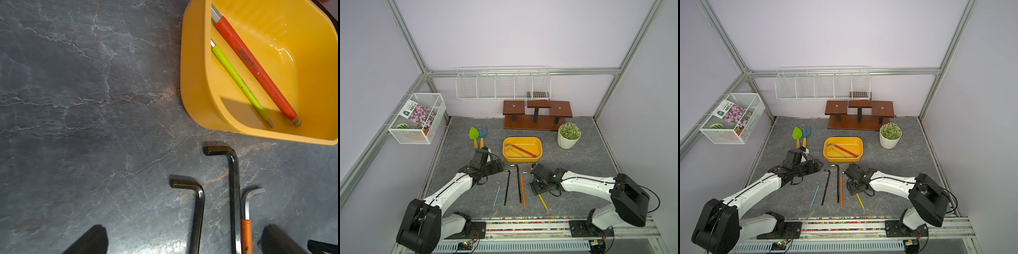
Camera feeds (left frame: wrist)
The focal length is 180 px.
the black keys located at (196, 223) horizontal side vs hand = Right
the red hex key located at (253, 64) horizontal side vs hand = Right
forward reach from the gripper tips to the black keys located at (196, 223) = 6.2 centimetres
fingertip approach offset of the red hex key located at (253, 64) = 18.5 centimetres
